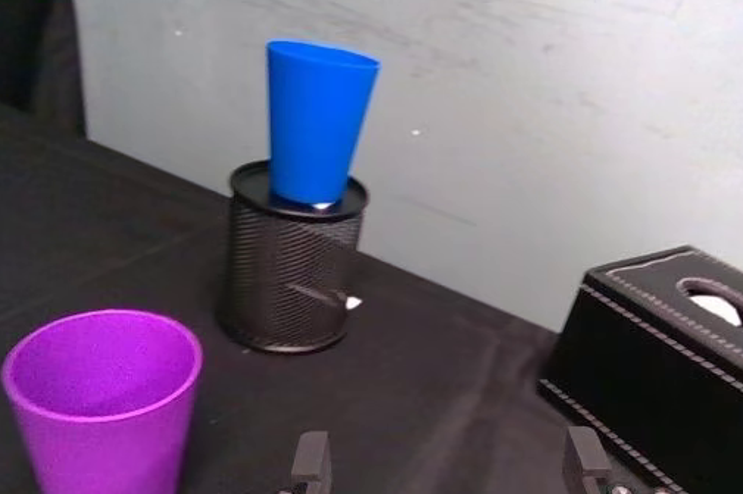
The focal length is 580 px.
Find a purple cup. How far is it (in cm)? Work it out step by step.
Pixel: (102, 425)
Edges: (30, 457), (194, 398)
Span in the image = sqrt((194 - 30)**2 + (457 - 398)**2) = 174 px
Physical span ~ 5.7 cm
Distance from the camera = focal length * physical span / span in the image = 580 * 5.7 / 174 = 19.0 cm
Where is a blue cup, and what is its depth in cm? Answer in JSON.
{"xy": [315, 118], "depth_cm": 30.6}
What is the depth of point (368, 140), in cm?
77.5
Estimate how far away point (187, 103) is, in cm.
89.7
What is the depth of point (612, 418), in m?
0.34
